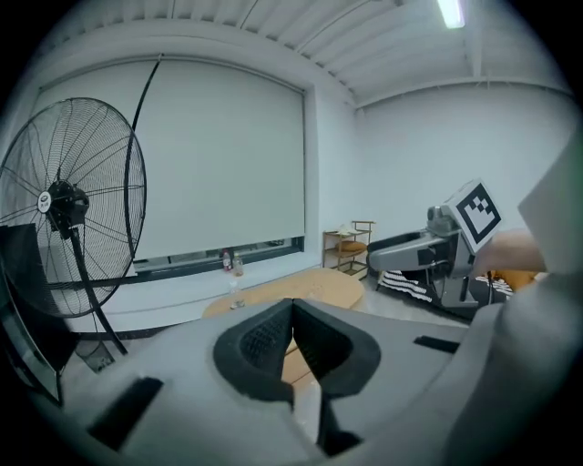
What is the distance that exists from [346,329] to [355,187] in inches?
86.62

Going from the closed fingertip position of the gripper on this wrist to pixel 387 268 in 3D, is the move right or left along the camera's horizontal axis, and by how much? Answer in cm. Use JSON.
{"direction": "right", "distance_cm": 11.0}

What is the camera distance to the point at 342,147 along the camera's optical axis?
1.660m

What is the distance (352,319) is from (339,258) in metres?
1.477

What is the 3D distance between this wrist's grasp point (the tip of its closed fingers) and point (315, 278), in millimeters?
941

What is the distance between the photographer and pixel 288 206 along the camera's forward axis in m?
1.529

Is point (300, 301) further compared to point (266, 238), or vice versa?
point (266, 238)

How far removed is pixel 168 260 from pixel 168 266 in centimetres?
5.4

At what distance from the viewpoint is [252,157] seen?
3.967 ft

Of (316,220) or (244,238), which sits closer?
(244,238)

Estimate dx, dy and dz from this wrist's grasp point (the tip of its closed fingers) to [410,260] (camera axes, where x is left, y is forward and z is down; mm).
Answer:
(-130, 21, -21)

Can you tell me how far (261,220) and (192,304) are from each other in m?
0.971

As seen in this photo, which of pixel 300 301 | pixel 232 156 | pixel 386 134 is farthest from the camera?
pixel 386 134

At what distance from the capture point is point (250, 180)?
4.049 feet

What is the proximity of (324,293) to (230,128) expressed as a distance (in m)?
1.564

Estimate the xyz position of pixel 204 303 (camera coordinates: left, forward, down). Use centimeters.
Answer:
(70.6, 92.6, 56.9)

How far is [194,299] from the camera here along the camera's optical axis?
0.879 m

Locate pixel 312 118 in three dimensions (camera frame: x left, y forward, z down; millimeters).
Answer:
(-248, 1384, -1393)

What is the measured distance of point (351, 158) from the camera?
1.786 m

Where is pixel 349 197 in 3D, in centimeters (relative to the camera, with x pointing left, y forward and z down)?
(-80.6, 184.1, -49.8)

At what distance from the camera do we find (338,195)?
5.563 feet

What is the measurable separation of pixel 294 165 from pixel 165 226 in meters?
1.419

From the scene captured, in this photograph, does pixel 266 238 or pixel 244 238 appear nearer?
pixel 244 238

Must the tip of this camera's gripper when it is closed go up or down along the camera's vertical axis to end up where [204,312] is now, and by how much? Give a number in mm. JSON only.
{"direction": "down", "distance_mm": 368}

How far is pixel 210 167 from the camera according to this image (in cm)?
100.8

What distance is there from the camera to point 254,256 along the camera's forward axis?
1.499m

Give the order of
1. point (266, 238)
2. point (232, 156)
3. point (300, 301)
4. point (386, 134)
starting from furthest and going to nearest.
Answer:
point (386, 134), point (266, 238), point (232, 156), point (300, 301)
